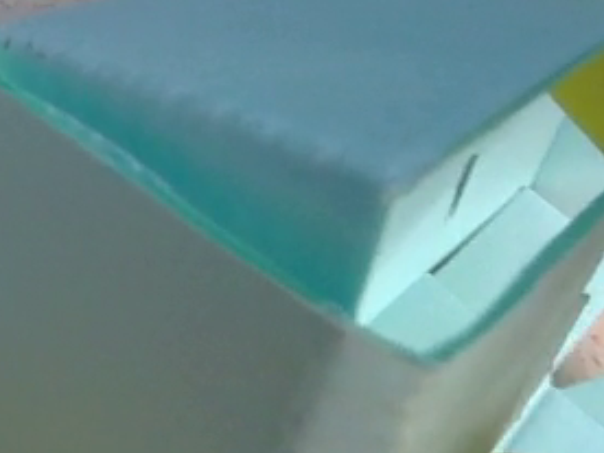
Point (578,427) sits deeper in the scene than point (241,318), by 18 centimeters.
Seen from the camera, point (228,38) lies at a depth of 7 centimeters.
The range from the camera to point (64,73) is 6 centimeters.
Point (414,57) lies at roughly 7 centimeters from the camera.
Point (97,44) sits 6 centimeters from the camera.
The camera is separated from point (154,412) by 6 centimeters.
